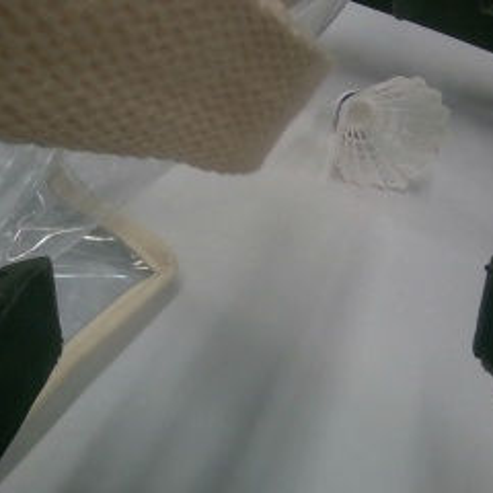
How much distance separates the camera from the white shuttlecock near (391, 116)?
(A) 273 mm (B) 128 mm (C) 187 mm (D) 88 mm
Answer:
(A)
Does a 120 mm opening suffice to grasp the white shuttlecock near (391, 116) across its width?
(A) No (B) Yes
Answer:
(B)
